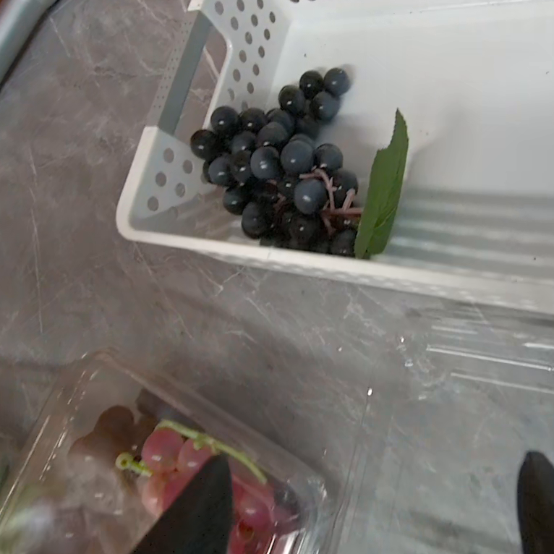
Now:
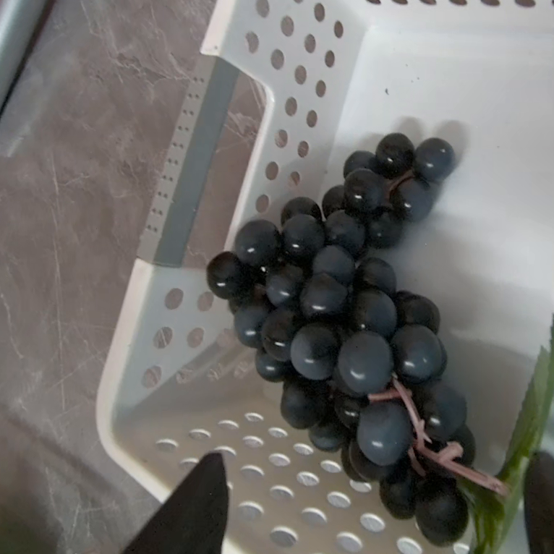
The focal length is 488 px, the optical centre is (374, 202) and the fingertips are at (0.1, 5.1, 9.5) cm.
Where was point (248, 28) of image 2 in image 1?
out of view
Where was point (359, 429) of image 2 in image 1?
[295, 193]
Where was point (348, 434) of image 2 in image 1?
[282, 221]
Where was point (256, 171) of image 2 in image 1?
[220, 91]
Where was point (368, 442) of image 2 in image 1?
[300, 198]
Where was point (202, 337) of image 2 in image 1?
[184, 192]
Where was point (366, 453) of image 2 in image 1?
[298, 205]
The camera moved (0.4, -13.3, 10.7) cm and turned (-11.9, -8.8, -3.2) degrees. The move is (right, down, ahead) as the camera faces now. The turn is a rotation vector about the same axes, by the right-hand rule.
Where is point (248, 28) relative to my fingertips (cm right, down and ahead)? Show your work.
Same point in image 1: out of view, so can't triangulate
Depth ≈ 20.3 cm
Right of the camera ≈ -5.2 cm
Down from the camera ≈ -6.7 cm
Offset = (right, down, depth) − fingertips = (-5.2, -6.7, 20.3) − (0.1, 5.1, 9.5) = (-5.3, -11.8, 10.8) cm
Between the fingers? no
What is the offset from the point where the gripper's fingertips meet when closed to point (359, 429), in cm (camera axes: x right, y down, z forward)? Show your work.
Same point in image 1: (295, 193)
Lens distortion: small
Without the rotation = (295, 193) rotated by (11.9, 8.8, 3.2) degrees = (373, 88)
Disparity in y = 88 − 429 = -341 px
Pixels from centre = 88 − 202 = -114 px
Depth = (focal length × move down − pixels from centre × move ahead) / disparity = (488 × (-13.3) − (-114) × 10.7) / (-341) = (-6490.4 − (-1219.8)) / (-341) = -5270.6 / (-341) = 15.5 cm
Right of the camera ≈ -0.5 cm
Down from the camera ≈ 6.7 cm
Offset = (right, down, depth) − fingertips = (-0.5, 6.7, 15.5) − (0.1, 5.1, 9.5) = (-0.6, 1.6, 6.0) cm
Between the fingers? no
